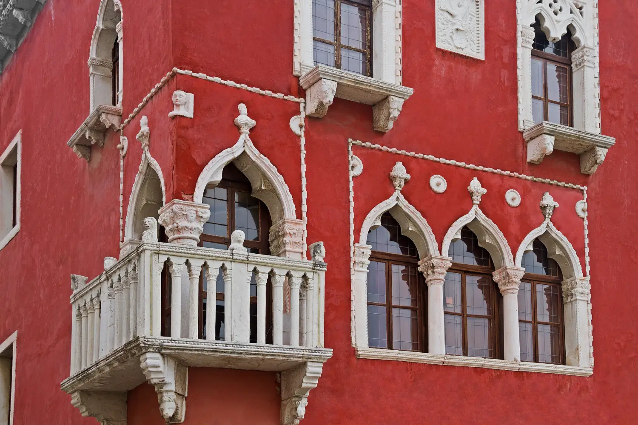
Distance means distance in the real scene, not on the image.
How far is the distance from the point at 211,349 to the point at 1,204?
27.2ft

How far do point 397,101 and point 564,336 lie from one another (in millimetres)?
3770

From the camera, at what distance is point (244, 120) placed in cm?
1252

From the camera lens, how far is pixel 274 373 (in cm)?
1226

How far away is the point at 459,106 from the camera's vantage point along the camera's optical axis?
565 inches

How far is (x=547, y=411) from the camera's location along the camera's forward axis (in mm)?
13977

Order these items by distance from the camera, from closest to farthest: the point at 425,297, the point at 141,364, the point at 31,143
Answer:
the point at 141,364 < the point at 425,297 < the point at 31,143

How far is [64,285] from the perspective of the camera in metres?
15.0

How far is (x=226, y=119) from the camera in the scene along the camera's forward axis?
1249 centimetres

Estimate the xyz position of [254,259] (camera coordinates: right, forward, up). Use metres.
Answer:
(-0.65, 11.62, -0.47)

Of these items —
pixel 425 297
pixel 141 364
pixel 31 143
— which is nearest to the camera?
pixel 141 364

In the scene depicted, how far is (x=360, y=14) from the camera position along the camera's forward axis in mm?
14086

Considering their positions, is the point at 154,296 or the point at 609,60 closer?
the point at 154,296

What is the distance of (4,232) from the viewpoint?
1816cm

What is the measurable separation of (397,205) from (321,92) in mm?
1696

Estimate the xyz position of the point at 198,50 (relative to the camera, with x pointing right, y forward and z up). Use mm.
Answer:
(-1314, 12570, 1774)

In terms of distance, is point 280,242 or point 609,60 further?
point 609,60

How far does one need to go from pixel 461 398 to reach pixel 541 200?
287 centimetres

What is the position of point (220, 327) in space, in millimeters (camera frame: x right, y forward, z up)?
(-1047, 12180, -1214)

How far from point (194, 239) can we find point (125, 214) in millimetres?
1589

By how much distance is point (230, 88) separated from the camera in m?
12.6

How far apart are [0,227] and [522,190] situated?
331 inches
